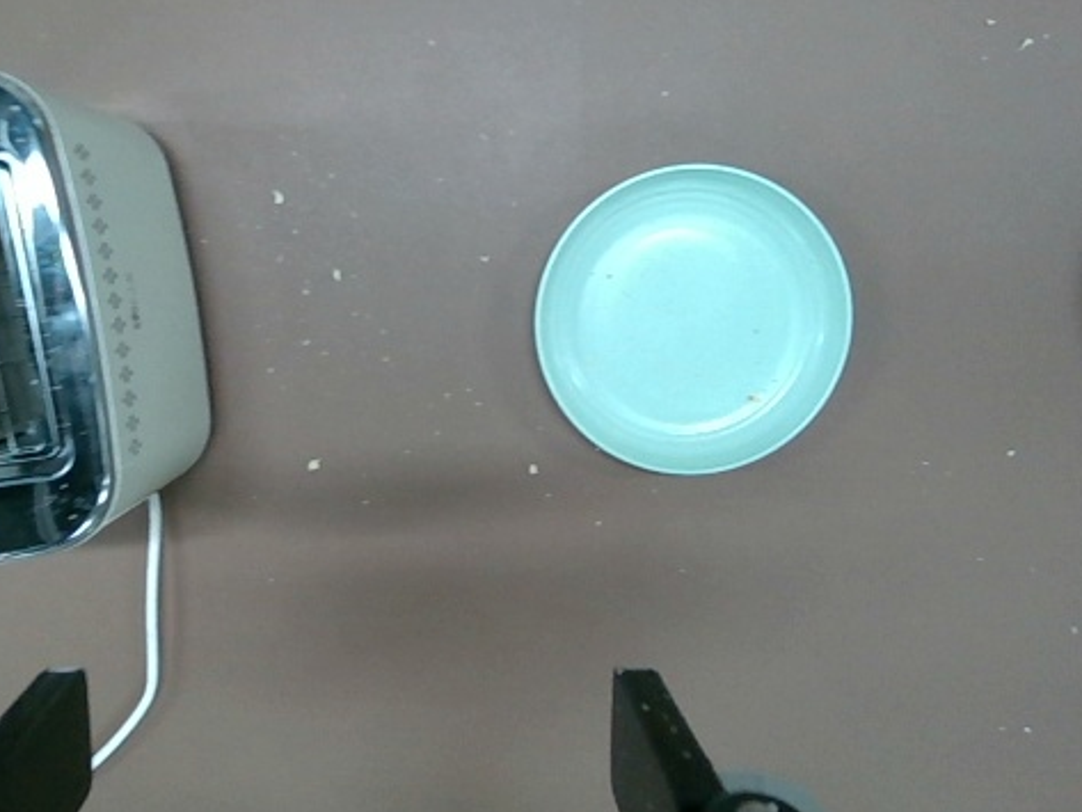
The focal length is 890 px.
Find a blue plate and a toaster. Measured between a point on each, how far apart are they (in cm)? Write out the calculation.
Blue plate: pixel (694, 303), depth ≈ 57.9 cm
Toaster: pixel (33, 204), depth ≈ 42.9 cm
Difference in the image plane ≈ 37.1 cm
Depth difference = 57.9 - 42.9 = 15.0 cm
Distance = √(difference in the image plane² + depth difference²) = √(37.1² + 15.0²) = 40.0 cm
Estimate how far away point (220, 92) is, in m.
0.595
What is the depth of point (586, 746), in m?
0.624
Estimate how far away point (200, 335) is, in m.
0.601
